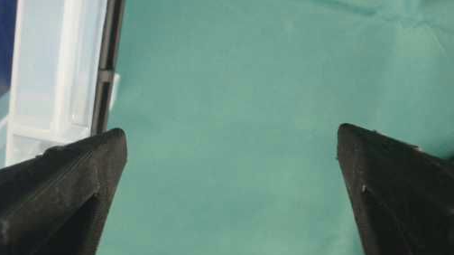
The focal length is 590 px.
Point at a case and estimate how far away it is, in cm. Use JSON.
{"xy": [57, 51], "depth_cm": 18.9}
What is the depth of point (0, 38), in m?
0.30
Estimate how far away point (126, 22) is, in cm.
35.3
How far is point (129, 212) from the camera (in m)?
0.40
